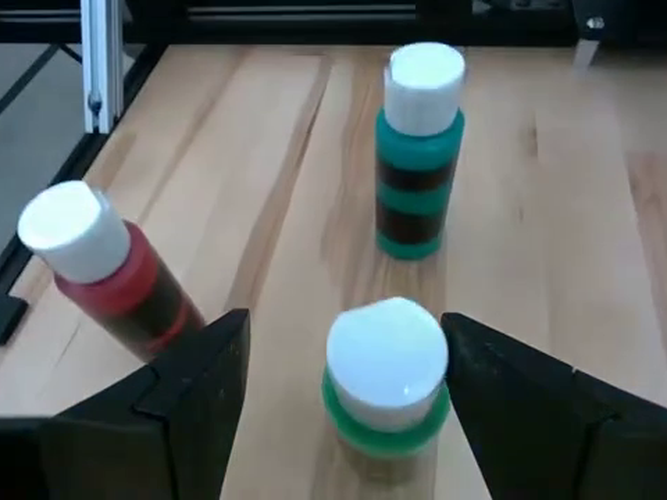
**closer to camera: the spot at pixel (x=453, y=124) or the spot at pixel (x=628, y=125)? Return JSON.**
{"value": "spot at pixel (x=453, y=124)"}

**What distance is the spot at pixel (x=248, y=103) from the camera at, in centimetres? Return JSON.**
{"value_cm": 31.2}

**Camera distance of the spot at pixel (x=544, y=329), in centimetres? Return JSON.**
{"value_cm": 20.2}

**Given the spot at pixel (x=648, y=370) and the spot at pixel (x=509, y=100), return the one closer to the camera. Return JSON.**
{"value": "spot at pixel (x=648, y=370)"}

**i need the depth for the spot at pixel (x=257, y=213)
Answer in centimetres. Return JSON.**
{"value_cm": 25.5}

